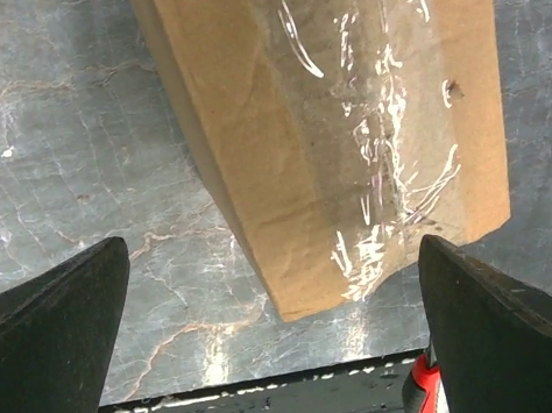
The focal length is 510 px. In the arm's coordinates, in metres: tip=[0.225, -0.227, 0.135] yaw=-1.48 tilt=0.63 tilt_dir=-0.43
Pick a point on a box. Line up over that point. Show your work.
Box: pixel (312, 8)
Going straight down, the gripper lands at: (266, 241)
Error right in the picture ≈ 0.010 m
Error up in the picture ≈ 0.067 m
Picture right, in the arm's axes = (cos(yaw), sin(yaw)) = (cos(-1.48), sin(-1.48)) = (0.091, -0.996)
Picture up, in the arm's axes = (-sin(yaw), cos(yaw)) = (0.996, 0.091)
Move = error right · picture right + error up · picture up = 0.010 · (0.091, -0.996) + 0.067 · (0.996, 0.091) = (0.068, -0.004) m
New position = tip + move = (0.225, -0.227) + (0.068, -0.004) = (0.293, -0.231) m
Distance to move = √(0.068² + (-0.004)²) = 0.068 m
Lined up before the move (within 0.02 m)? 0.068 ≥ 0.02, so no
